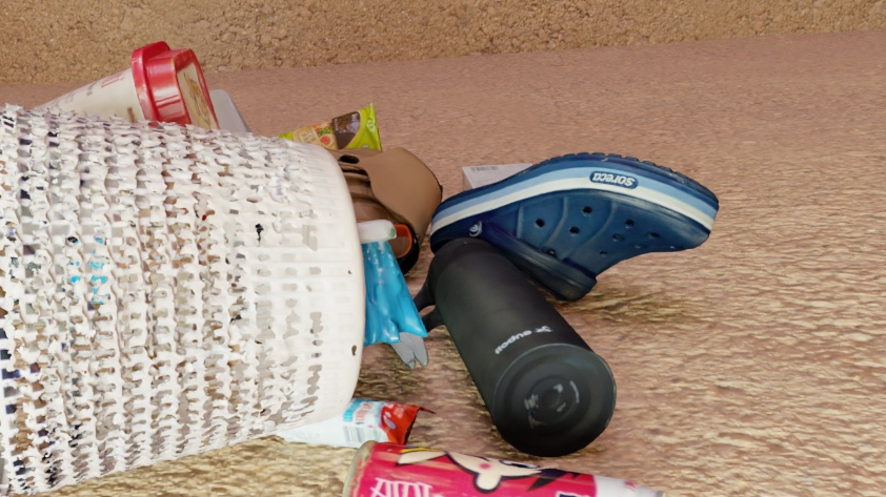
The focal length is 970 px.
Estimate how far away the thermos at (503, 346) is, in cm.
63.3
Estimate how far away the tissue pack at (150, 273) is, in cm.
82.2
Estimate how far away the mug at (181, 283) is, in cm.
71.1
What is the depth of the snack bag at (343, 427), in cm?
55.9
